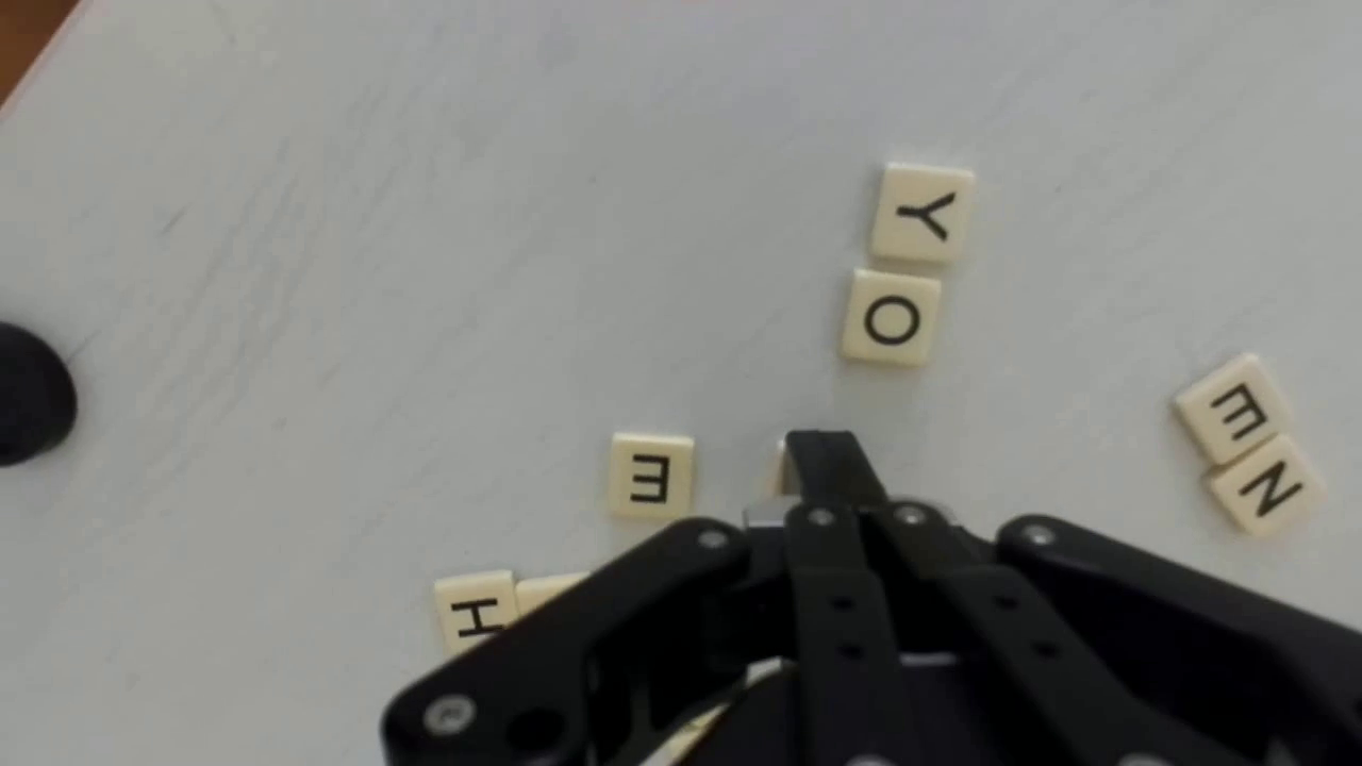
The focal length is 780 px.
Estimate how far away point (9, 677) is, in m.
0.194
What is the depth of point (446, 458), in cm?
17.6
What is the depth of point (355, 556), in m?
0.183
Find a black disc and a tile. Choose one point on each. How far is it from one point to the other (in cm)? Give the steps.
Black disc: at (35, 376), depth: about 16.9 cm
Tile: at (1231, 405), depth: about 16.8 cm
Offset across the image: about 25.8 cm
Depth offset = 16.9 - 16.8 = 0.1 cm
Distance = sqrt(offset across the image^2 + depth offset^2) = sqrt(25.8^2 + 0.1^2) = 25.8 cm
